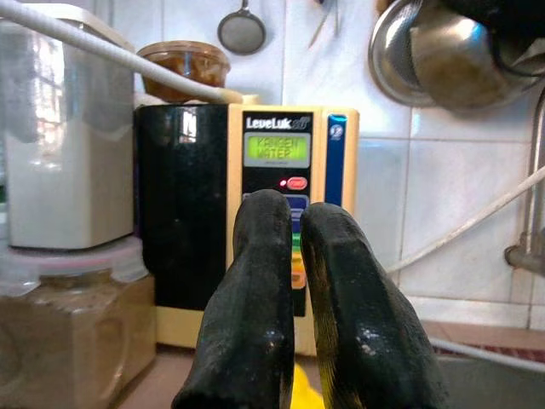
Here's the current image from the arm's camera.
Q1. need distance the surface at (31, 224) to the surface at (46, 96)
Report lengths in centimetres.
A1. about 11.0 centimetres

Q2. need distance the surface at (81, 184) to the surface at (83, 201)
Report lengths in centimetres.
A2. about 1.5 centimetres

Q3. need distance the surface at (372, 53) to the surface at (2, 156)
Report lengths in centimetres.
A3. about 46.1 centimetres

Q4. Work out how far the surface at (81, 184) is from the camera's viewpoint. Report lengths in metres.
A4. about 0.297 metres

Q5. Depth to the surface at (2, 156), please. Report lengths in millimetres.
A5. about 297 millimetres

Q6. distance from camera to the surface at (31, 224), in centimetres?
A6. about 29.7 centimetres

